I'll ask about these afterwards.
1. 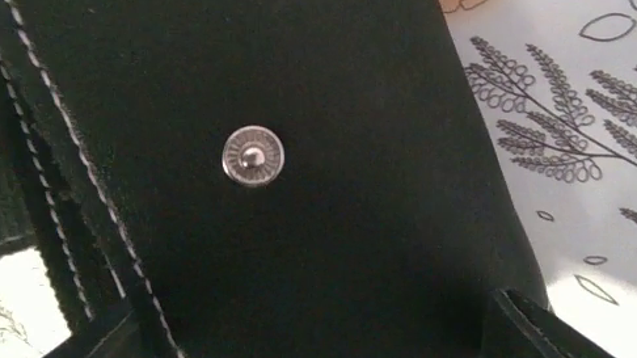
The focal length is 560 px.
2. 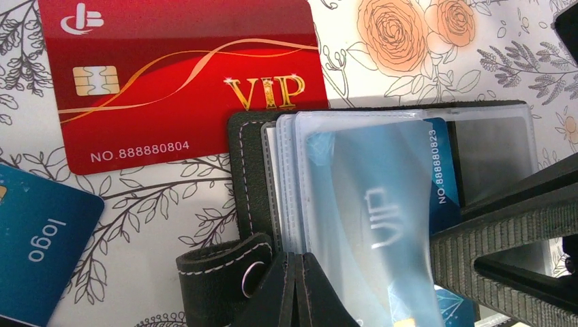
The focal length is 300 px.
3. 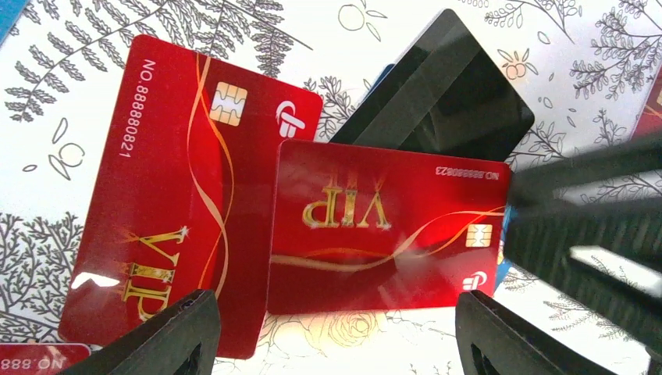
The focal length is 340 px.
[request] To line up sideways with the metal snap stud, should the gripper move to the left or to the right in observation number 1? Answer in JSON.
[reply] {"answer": "left"}
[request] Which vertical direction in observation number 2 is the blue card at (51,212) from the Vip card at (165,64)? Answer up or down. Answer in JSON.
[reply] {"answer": "down"}
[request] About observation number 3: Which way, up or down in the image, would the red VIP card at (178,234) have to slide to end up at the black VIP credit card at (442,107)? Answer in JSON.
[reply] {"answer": "up"}
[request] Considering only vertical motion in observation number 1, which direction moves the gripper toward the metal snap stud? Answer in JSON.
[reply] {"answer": "up"}
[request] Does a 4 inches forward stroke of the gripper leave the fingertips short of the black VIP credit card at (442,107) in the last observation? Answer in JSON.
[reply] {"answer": false}
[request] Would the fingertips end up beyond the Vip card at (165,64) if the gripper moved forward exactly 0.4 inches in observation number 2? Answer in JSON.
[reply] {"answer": false}
